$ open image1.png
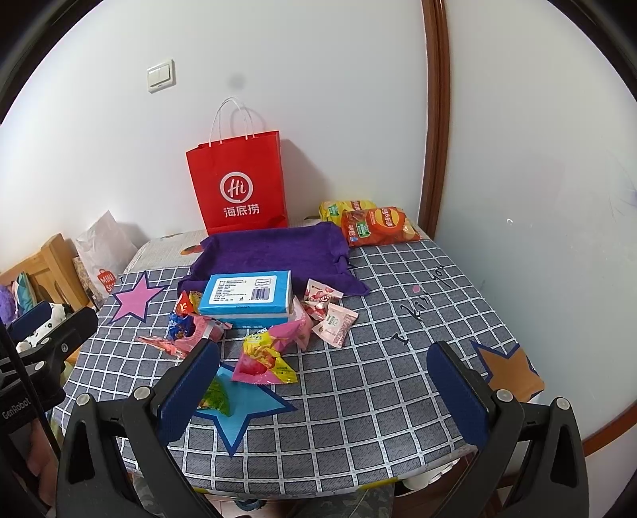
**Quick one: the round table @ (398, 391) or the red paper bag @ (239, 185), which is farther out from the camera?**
red paper bag

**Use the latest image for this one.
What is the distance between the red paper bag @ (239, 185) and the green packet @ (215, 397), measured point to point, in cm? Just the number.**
46.8

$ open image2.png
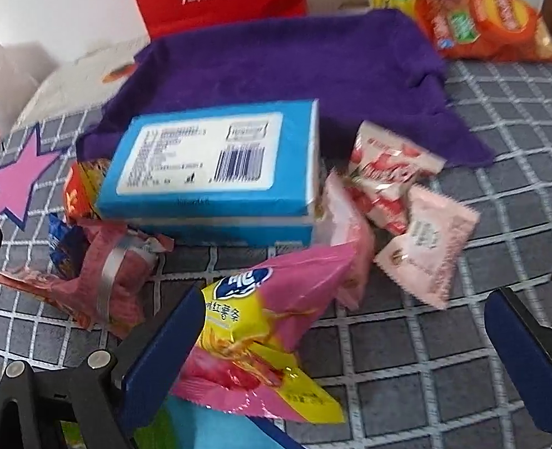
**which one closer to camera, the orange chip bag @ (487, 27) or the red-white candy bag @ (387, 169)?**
red-white candy bag

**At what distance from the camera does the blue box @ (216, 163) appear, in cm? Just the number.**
21.2

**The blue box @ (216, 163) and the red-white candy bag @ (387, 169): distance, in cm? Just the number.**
11.9

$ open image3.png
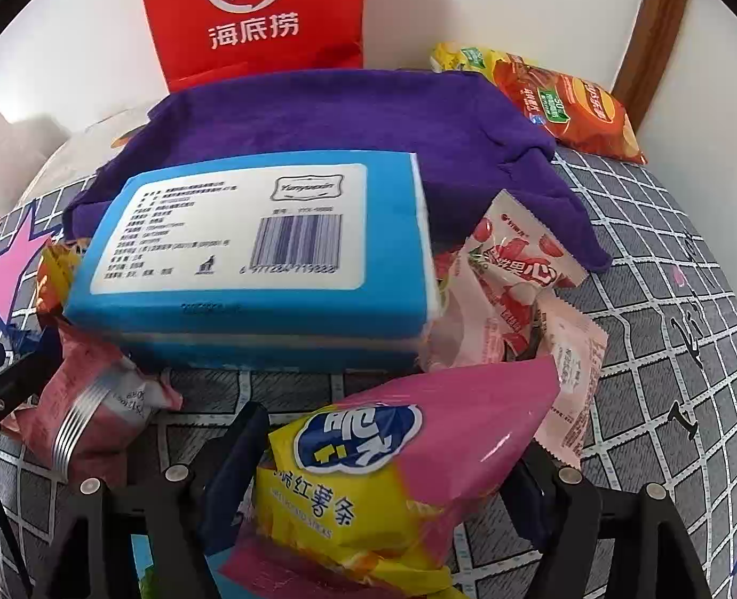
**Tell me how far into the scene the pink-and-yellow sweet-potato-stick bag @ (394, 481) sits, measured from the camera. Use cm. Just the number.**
6.4

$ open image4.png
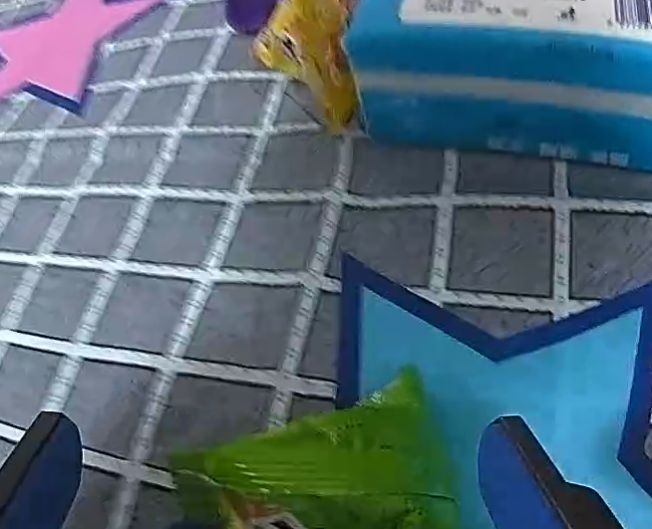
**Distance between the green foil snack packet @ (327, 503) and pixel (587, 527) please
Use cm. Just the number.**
5.7

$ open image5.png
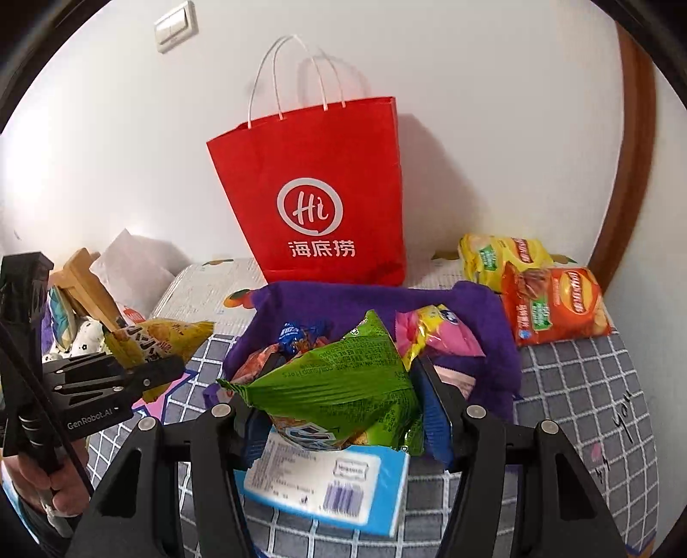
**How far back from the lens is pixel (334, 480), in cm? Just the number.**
17.5

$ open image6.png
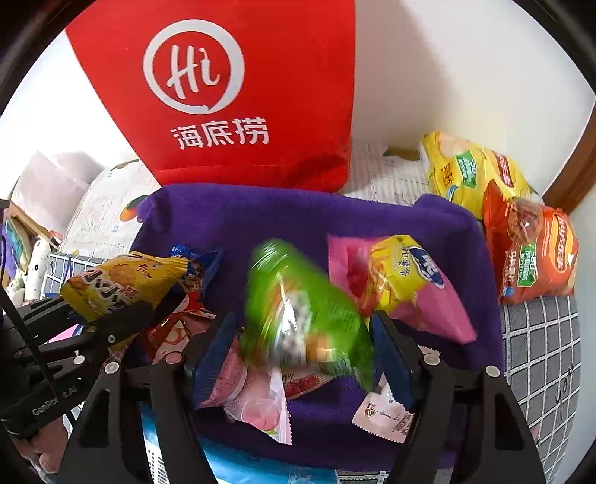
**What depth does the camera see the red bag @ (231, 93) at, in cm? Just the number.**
12.7

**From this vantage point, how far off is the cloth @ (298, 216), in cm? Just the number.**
20.0

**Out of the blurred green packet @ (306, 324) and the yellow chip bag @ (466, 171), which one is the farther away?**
yellow chip bag

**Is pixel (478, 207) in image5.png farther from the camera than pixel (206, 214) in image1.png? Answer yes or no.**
no

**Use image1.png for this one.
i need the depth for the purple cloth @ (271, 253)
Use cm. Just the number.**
57.9

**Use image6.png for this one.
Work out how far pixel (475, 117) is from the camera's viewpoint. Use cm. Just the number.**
20.3

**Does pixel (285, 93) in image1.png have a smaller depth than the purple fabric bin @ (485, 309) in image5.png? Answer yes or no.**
no

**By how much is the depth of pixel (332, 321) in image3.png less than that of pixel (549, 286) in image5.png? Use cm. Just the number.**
17.6

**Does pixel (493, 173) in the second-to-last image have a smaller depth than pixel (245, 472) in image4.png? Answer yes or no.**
no

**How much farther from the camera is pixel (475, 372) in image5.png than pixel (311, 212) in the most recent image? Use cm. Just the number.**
8.1

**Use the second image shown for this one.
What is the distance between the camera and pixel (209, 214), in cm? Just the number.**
21.2

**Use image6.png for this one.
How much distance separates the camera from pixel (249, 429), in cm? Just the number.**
13.5

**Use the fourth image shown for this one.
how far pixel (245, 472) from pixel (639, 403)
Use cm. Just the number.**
12.0

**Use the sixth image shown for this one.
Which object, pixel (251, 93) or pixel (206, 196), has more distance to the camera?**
pixel (206, 196)

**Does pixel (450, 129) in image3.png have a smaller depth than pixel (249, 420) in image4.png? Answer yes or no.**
no

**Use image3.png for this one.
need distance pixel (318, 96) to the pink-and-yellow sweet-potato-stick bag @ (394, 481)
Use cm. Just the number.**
32.5

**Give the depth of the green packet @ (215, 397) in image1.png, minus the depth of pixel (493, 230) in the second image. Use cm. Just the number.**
6.3

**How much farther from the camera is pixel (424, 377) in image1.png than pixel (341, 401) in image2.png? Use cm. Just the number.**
13.8

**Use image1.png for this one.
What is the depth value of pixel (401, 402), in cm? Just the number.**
28.4

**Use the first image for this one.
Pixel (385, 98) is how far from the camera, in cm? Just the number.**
56.2

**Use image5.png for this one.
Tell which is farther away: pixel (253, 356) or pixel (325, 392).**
pixel (253, 356)

